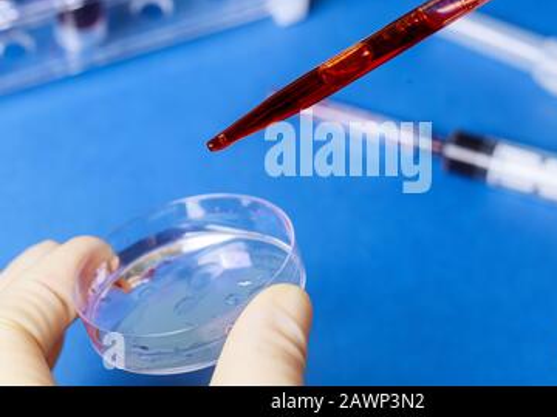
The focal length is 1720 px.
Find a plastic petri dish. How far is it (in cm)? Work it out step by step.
Position in the image: (184, 281)
Edges: (90, 339), (287, 216)
Span in the image = √((287 - 90)² + (339 - 216)²) = 232 px
True span ≈ 6.0 cm
Distance = focal length × true span / span in the image = 1720 × 6.0 / 232 = 44.5 cm
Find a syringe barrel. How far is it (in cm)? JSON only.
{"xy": [542, 175], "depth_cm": 50.1}
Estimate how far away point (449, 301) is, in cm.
48.5
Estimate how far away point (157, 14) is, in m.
0.555
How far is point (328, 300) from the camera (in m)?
0.485
